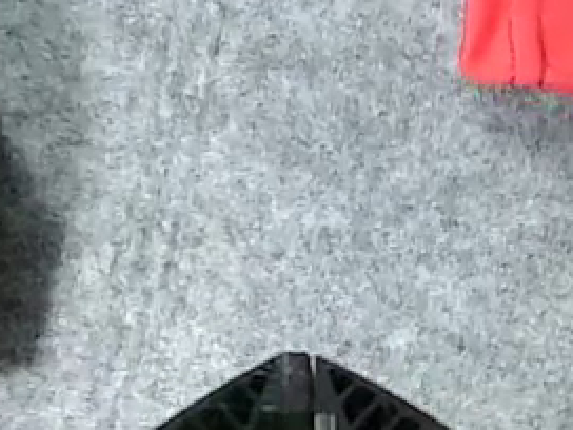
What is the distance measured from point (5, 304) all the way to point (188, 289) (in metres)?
0.05

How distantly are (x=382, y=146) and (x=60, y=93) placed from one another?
0.08 metres

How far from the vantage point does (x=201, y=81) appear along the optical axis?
22.9 centimetres

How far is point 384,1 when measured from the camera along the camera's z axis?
8.65 inches

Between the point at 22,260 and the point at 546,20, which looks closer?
the point at 546,20

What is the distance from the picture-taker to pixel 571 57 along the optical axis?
20.3 centimetres

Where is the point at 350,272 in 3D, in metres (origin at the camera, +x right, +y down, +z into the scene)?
(0.016, 0.014, 0.232)

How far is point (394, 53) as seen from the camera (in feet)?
0.73

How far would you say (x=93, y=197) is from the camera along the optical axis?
0.780ft

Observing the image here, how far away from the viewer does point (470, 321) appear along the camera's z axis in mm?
230

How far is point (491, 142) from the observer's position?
223mm

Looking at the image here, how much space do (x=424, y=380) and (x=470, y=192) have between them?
1.89 inches

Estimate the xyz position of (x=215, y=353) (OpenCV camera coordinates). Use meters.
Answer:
(-0.018, 0.035, 0.240)

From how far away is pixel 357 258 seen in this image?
0.757 feet

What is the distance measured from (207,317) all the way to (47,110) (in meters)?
0.06

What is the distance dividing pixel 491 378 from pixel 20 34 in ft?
0.46

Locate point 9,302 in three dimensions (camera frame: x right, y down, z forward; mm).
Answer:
(-69, 22, 246)

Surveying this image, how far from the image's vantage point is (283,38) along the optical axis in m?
0.22

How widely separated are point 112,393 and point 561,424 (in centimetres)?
11.3
